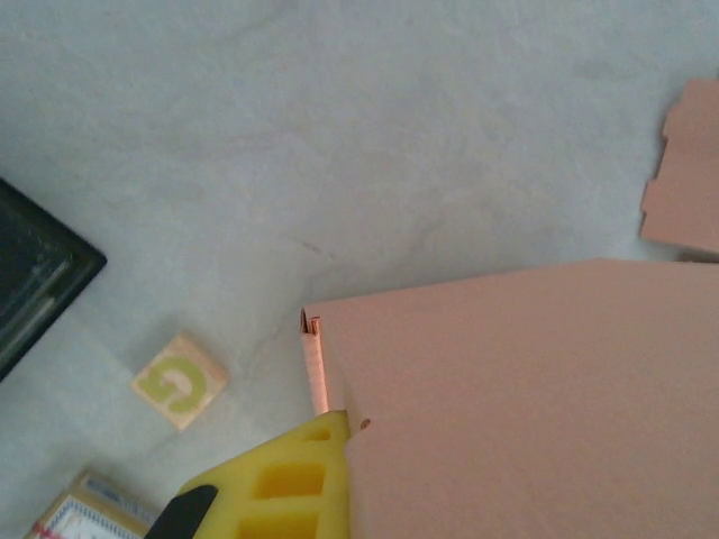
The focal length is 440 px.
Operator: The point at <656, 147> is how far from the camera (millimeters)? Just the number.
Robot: 257
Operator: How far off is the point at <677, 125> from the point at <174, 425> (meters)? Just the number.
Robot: 0.31
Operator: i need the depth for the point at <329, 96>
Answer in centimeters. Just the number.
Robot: 22
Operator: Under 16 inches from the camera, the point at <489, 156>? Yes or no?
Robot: Yes
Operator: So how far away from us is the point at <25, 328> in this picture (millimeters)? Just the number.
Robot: 181
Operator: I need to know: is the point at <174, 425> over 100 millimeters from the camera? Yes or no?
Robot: Yes
